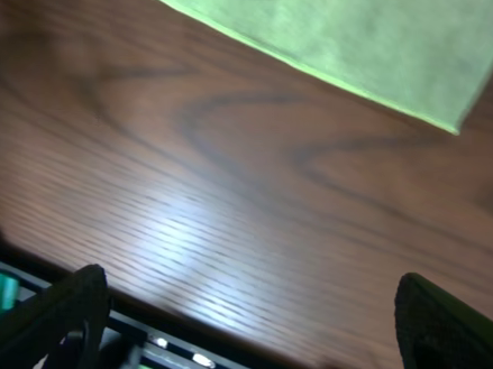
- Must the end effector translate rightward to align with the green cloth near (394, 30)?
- Yep
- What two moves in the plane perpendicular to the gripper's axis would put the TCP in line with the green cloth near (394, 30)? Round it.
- 10cm right / 5cm up
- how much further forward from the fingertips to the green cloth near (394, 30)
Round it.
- 21cm
